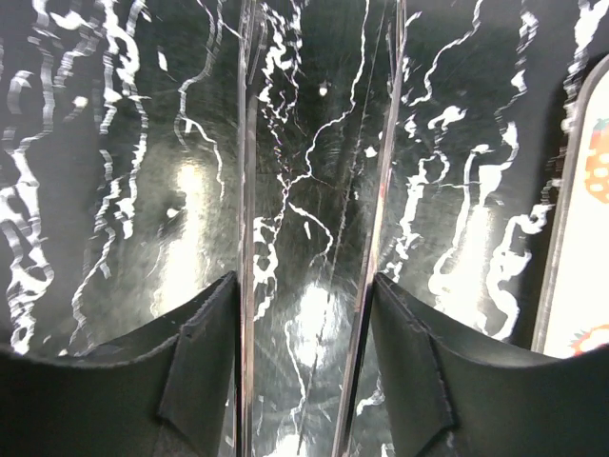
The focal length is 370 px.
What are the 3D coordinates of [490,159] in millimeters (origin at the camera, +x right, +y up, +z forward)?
(119, 48, 242)

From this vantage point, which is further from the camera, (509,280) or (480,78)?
(509,280)

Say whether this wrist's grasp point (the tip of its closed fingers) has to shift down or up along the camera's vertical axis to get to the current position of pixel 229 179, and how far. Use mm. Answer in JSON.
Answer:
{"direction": "up", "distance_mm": 54}

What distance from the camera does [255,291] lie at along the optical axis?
257 mm

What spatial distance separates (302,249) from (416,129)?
0.108 m

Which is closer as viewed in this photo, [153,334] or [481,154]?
[153,334]

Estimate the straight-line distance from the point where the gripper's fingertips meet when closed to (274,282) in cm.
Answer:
11.0

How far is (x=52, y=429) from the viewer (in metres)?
0.046

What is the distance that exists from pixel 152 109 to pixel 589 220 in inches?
11.56

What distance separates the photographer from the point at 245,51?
0.759 ft

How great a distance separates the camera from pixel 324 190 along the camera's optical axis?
24.5 centimetres

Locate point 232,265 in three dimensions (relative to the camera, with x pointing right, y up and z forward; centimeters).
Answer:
(-5.1, -2.2, 25.4)

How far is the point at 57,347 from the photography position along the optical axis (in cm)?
26.4

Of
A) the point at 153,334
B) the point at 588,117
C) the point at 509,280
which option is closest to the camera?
the point at 153,334

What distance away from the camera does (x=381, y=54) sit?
0.231m

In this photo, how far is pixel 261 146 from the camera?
0.241 m

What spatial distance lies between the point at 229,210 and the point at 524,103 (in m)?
0.203

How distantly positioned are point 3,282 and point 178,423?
25.6cm

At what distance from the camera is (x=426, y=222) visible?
0.816 feet

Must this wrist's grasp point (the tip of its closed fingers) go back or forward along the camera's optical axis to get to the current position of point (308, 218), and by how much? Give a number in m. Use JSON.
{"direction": "forward", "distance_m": 0.099}

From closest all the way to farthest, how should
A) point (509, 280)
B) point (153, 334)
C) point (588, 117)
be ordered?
point (153, 334), point (588, 117), point (509, 280)

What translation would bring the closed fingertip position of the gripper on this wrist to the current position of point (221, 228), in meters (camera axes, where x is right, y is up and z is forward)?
(-0.056, 0.022, 0.100)

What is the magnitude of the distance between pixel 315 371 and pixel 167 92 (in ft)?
0.699

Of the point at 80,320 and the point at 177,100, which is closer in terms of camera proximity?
the point at 177,100

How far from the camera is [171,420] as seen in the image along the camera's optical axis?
0.075 metres

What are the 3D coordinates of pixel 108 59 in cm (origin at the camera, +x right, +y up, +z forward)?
(-12.6, 10.9, 23.2)

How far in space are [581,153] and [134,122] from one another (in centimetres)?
28.2
